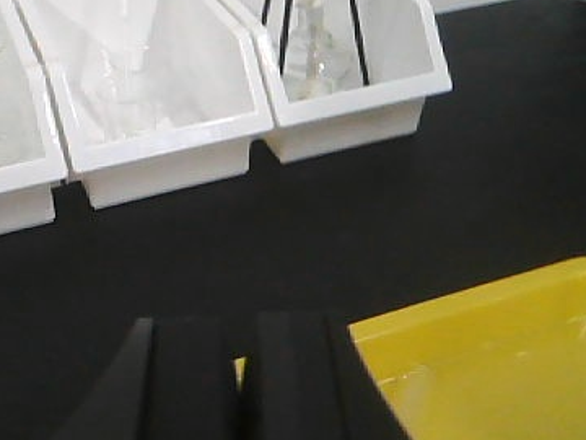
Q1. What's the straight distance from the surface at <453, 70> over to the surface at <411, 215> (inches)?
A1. About 9.6 inches apart.

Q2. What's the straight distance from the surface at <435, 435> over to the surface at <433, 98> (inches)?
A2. About 14.9 inches apart.

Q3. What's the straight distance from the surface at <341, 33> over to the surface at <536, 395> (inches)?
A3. About 14.3 inches apart.

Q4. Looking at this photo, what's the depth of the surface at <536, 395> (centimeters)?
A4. Close to 48.4 centimeters.

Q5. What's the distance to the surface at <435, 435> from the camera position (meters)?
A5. The camera is 0.459 meters from the surface at <435, 435>.

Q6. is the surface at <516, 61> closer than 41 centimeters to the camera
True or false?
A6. False.

